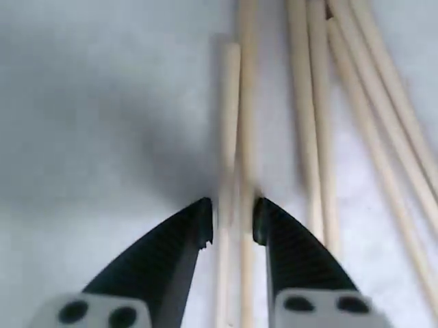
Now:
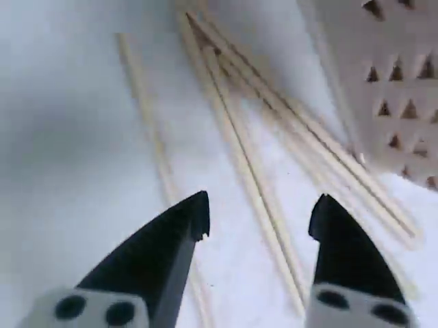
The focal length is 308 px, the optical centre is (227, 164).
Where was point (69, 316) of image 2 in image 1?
on the gripper
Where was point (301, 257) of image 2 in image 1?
hidden
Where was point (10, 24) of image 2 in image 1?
out of view
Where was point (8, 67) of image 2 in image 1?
out of view
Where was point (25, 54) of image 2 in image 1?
out of view
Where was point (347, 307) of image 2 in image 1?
on the gripper
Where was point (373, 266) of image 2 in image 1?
on the gripper
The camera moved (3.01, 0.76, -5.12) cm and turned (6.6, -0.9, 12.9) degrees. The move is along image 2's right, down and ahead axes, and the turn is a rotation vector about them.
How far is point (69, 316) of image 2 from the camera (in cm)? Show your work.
Match in image 1: it moves with the camera, so can't triangulate
Depth by eye ≈ 7.2 cm
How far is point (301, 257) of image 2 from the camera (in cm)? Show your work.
Match in image 1: hidden, so can't triangulate
Depth by eye ≈ 18.9 cm
